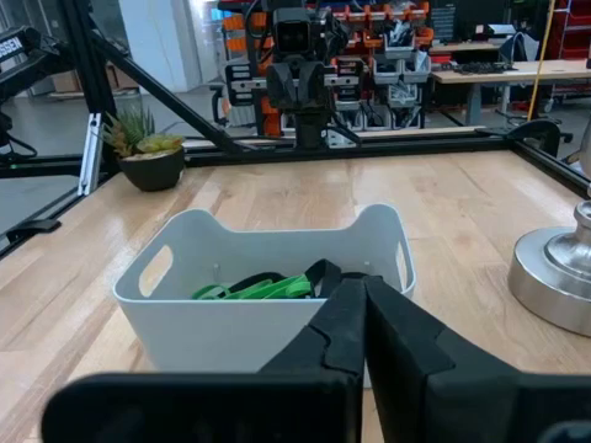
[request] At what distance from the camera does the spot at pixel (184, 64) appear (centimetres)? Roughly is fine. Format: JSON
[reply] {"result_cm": 499}
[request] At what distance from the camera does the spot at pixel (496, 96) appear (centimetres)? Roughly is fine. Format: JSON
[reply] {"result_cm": 340}
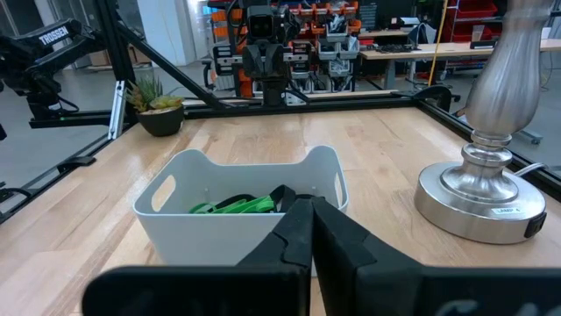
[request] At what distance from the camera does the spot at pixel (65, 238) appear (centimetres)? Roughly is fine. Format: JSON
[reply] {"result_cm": 34}
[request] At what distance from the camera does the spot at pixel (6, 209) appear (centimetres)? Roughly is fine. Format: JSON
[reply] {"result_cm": 40}
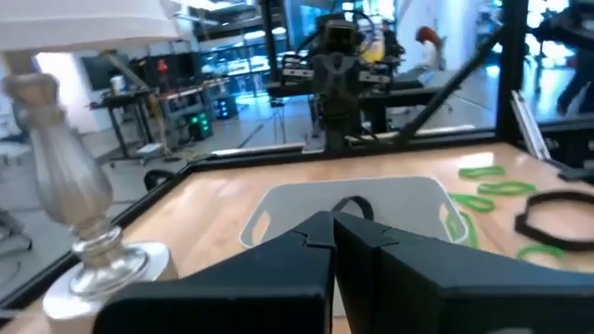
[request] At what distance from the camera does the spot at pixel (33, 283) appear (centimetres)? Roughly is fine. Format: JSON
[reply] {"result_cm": 36}
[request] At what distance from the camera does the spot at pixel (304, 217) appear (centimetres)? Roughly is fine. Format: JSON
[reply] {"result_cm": 38}
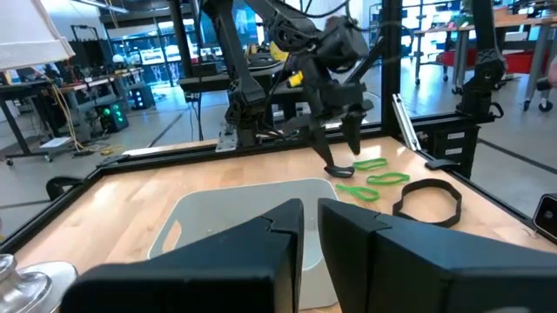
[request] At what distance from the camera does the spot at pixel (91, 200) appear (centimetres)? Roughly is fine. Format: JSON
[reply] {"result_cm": 57}
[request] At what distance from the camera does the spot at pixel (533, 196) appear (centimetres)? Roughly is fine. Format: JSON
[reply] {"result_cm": 186}
